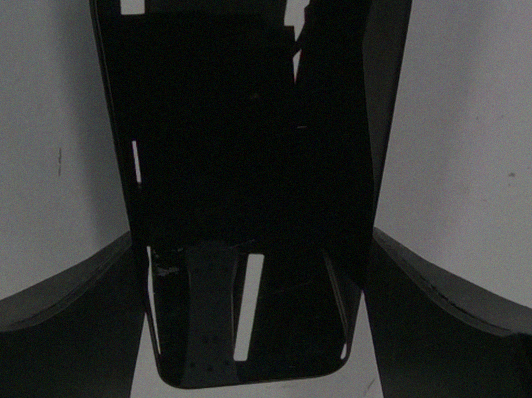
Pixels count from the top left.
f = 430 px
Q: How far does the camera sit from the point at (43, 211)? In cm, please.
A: About 14.3 centimeters from the camera.
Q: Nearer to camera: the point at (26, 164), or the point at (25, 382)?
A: The point at (25, 382) is closest.
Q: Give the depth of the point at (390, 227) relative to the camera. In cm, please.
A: Depth: 17.1 centimeters.
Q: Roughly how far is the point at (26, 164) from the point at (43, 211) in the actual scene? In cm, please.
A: Straight line: 1.8 centimeters.
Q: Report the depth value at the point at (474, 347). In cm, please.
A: Its depth is about 6.9 centimeters.
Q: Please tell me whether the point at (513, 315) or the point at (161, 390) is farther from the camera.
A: Probably the point at (161, 390).
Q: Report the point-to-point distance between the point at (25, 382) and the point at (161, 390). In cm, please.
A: Somewhere around 14.1 centimeters.
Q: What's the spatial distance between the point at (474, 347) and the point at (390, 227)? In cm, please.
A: It comes to 10.4 centimeters.
